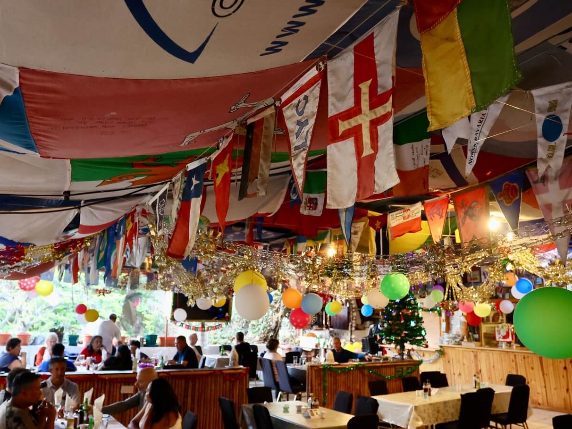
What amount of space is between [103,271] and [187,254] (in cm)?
704

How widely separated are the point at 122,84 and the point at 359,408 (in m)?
5.69

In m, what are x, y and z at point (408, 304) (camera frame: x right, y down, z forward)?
(2.93, 2.14, 11.62)

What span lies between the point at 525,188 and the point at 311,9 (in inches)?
177

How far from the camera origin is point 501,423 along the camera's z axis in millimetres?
8083

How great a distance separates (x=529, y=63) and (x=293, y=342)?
49.6ft

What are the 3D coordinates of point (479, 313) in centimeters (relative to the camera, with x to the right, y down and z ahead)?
(427, 217, 1080)

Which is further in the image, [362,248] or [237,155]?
[362,248]

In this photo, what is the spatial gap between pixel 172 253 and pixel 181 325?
1131 cm

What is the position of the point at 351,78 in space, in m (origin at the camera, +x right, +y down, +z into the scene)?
(0.34, -0.72, 2.53)

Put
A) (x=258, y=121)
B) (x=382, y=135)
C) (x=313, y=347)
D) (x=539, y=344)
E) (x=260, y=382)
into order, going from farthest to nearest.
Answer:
(x=313, y=347), (x=260, y=382), (x=258, y=121), (x=539, y=344), (x=382, y=135)

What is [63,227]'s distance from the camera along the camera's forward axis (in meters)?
6.73

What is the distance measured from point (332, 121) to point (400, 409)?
5716 millimetres

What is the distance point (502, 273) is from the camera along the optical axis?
8424mm

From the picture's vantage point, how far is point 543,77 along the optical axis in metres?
3.74

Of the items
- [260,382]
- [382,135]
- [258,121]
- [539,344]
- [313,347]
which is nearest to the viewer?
[382,135]

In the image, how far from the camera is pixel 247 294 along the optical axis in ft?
19.2

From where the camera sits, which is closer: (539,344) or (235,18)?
(235,18)

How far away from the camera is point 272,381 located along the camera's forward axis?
10.7 m

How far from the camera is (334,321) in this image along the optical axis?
54.7 feet

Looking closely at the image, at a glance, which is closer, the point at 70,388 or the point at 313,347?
the point at 70,388

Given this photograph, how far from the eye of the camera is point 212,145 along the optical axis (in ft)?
13.6

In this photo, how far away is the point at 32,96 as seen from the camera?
2354 millimetres
